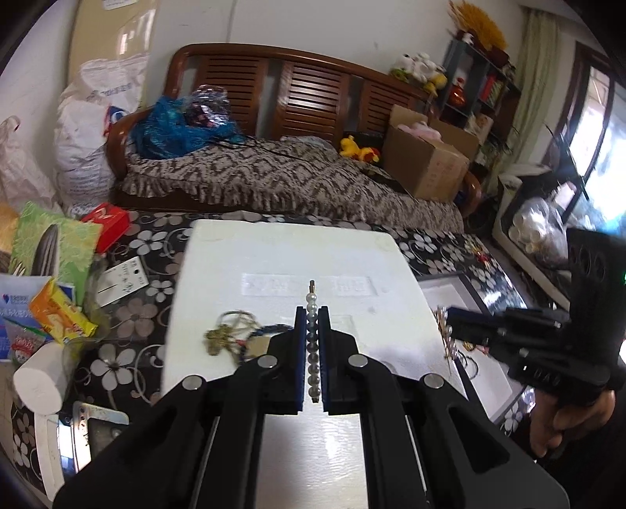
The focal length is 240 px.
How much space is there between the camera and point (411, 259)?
19.49 inches

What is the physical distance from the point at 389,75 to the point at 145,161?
1.442m

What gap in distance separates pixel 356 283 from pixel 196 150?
0.967 m

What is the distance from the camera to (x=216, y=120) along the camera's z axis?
96.3cm

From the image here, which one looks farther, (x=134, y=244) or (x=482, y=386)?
(x=134, y=244)

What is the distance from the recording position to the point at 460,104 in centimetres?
119.3

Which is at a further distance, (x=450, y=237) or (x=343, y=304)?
(x=450, y=237)

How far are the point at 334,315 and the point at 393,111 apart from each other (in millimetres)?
1316

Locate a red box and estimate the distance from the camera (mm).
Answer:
(108,223), 317 mm

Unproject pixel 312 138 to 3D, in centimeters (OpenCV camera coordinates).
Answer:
(1.3, -63.8, 117.9)

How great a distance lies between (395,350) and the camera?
0.217 meters

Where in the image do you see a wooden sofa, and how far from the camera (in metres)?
(305, 90), 1.079 metres

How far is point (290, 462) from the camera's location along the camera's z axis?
126 mm

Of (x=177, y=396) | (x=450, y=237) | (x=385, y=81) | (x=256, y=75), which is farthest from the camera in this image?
(x=385, y=81)

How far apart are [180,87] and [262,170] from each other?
2.661ft

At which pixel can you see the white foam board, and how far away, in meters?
[274,251], 0.281 meters

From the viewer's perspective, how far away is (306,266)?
0.273 meters

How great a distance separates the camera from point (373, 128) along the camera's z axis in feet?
3.994

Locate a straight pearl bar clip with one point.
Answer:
[311, 302]

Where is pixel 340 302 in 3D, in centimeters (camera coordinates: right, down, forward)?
(3.2, 4.7, 24.6)

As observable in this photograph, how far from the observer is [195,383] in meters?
0.065

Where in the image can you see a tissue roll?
[39, 380]
